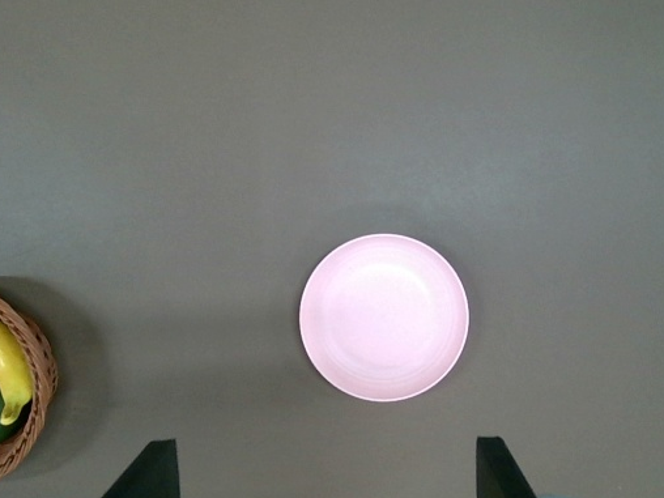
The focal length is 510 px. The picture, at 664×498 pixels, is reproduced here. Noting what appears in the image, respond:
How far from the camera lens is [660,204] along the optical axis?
1.911 feet

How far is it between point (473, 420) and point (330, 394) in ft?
0.586

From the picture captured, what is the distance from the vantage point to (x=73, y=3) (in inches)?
24.50

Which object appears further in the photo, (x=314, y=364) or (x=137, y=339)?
(x=137, y=339)

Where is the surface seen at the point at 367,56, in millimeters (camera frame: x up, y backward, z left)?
(227, -601, -43)

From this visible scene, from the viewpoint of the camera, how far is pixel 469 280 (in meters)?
0.598

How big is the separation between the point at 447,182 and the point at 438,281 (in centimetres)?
11.9

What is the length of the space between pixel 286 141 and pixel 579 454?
522 millimetres

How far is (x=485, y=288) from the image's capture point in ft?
1.960

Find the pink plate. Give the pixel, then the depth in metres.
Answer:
(384, 319), 0.597 metres

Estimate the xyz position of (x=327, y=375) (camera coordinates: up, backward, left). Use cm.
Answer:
(-14.8, -58.9, 0.5)

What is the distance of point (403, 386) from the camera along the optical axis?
590 millimetres

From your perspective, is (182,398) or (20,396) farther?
(182,398)

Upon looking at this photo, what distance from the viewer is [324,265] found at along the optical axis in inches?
23.16

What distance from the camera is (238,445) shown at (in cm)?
62.1

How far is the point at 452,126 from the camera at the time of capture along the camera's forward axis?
59.6 centimetres

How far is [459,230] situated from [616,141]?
0.215 meters
